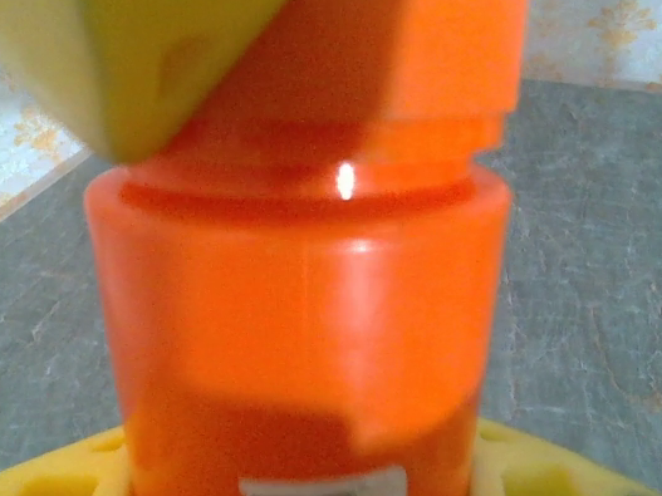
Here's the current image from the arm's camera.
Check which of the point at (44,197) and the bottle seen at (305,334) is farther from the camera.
The point at (44,197).

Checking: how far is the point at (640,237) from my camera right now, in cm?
35.9 cm.

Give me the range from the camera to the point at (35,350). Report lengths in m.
0.337 m.

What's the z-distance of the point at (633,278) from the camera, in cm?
33.4 cm.

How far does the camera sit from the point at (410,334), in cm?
5.1 cm.

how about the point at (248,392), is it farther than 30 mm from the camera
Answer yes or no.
Yes.

